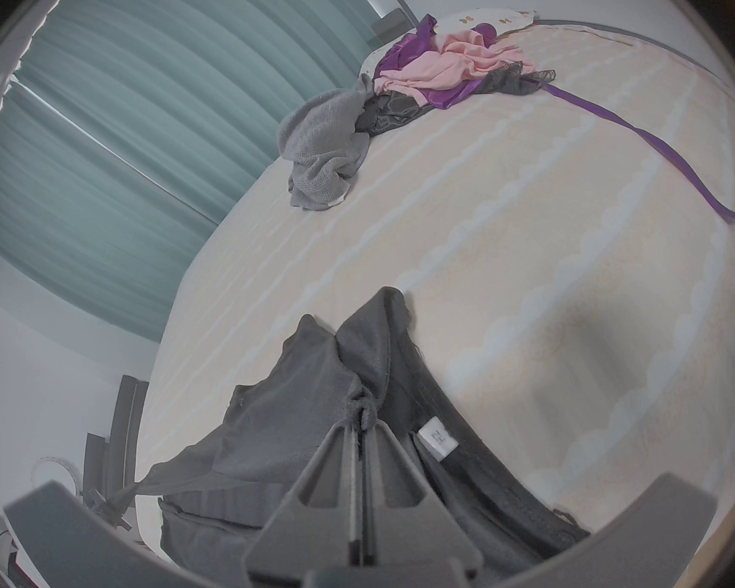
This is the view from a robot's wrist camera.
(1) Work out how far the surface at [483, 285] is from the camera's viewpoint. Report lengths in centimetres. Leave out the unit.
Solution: 13.5
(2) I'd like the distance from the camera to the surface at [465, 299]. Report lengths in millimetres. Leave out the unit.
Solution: 138
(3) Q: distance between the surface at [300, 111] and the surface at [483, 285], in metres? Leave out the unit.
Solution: 0.375
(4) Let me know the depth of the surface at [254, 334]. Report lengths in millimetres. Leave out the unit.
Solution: 263
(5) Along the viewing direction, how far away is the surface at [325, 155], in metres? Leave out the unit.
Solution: 0.272
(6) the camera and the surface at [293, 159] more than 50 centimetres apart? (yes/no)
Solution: no
